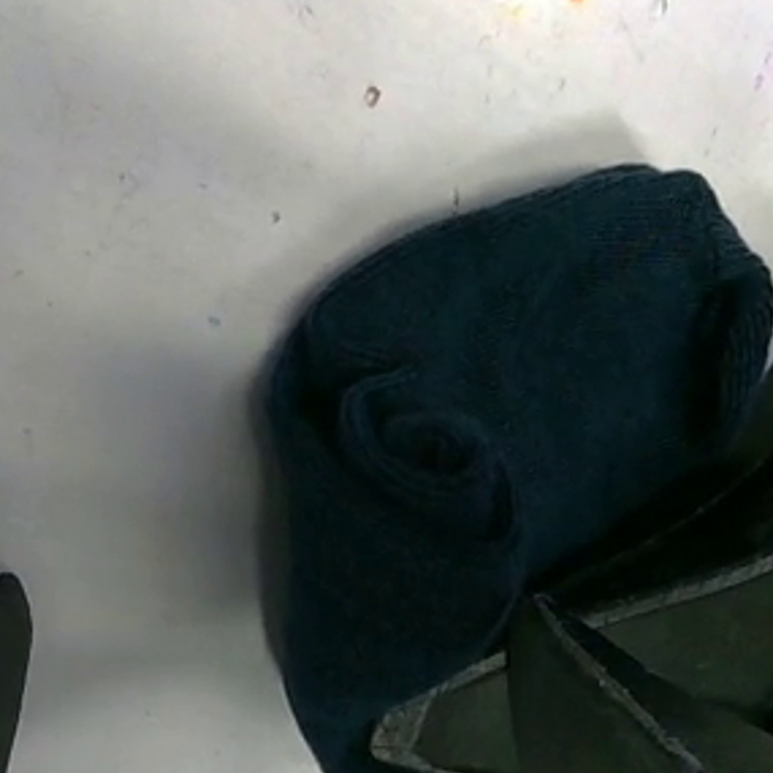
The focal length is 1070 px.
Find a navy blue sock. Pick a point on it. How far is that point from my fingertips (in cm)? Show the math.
Where the fingertips would meet: pixel (265, 613), depth ≈ 14.9 cm
Navy blue sock: pixel (508, 378), depth ≈ 18.1 cm
Forward = object depth − fingertip depth = 18.1 − 14.9 = 3.2 cm
Right of the fingertips ≈ 4.0 cm
Down from the fingertips ≈ -3.6 cm
Total distance = √(forward² + right² + down²) = √(3.2² + 4.0² + (-3.6)²) = 6.3 cm
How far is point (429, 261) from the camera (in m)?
0.168
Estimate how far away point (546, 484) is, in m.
0.192
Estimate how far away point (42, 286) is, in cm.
13.7
